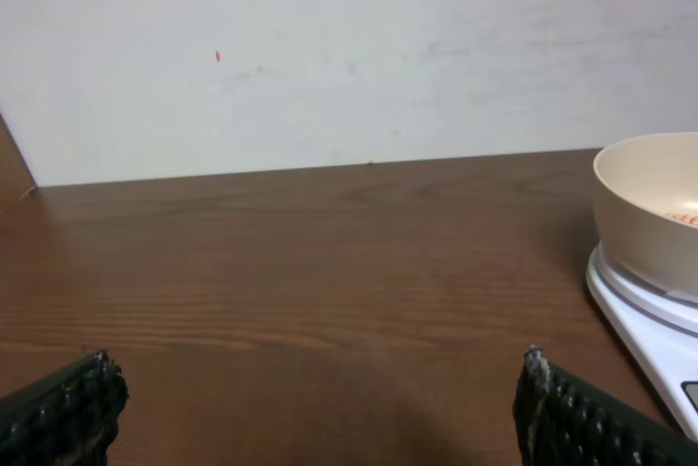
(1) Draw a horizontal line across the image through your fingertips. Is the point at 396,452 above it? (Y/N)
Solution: N
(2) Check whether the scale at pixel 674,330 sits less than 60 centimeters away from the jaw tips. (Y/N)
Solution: Y
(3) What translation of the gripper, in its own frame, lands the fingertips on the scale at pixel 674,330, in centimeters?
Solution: Right 22.5 centimeters, down 10.0 centimeters and forward 14.1 centimeters
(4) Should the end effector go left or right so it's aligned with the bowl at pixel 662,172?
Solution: Right
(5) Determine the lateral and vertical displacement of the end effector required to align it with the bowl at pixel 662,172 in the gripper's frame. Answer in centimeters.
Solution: Right 27.8 centimeters and down 3.3 centimeters
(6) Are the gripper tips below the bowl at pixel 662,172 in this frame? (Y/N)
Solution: Y
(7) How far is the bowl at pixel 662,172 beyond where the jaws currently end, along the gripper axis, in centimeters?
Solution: 25.7 centimeters
